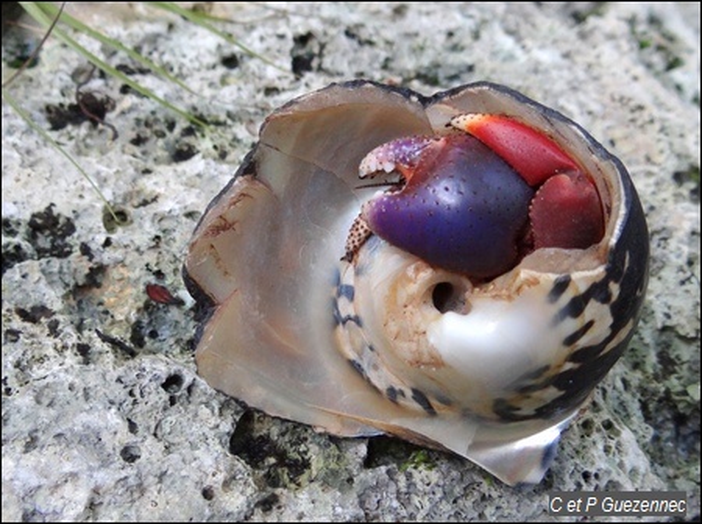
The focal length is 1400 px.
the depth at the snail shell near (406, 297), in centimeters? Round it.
The snail shell near (406, 297) sits about 21 cm away.
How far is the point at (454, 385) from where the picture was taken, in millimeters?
Approximately 207 mm.
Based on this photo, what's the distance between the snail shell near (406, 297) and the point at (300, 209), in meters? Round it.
Close to 0.03 m.
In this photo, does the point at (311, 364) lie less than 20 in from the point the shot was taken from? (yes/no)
yes
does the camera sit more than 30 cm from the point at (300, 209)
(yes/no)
no
